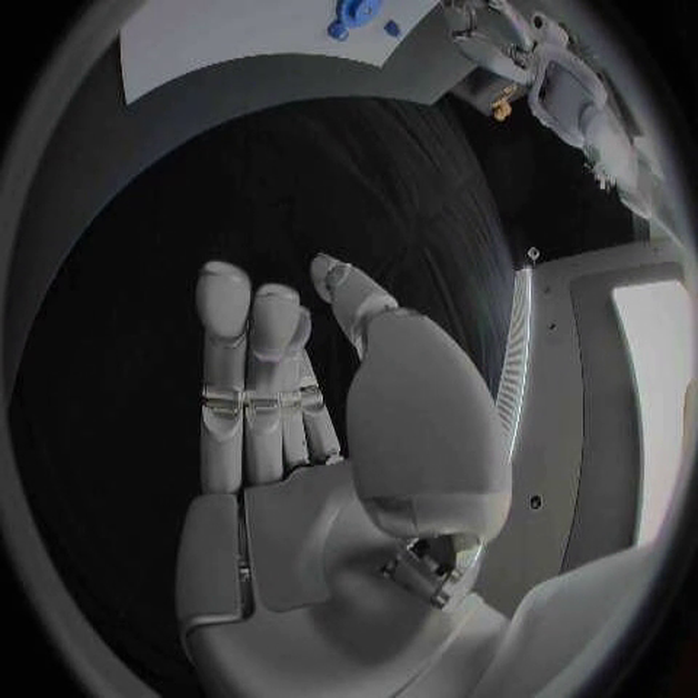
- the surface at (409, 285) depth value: 860 mm
